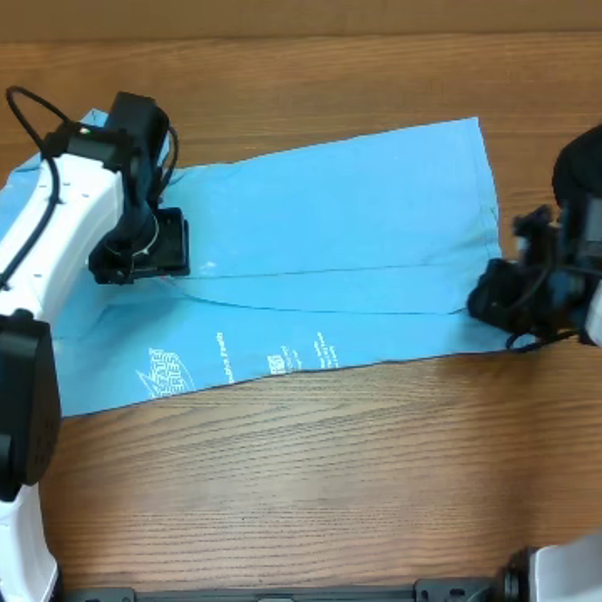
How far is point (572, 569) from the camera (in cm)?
61.3
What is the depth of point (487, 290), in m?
0.808
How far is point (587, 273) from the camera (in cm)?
65.1
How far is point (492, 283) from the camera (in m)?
0.810
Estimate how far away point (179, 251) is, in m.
0.790
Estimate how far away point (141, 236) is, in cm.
75.0
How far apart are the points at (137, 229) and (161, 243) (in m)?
0.062
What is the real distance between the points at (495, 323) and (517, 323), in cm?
2.2
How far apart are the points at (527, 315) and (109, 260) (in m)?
0.434
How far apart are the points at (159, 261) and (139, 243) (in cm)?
3.9
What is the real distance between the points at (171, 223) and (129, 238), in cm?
6.7
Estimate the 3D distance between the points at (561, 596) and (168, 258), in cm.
47.2
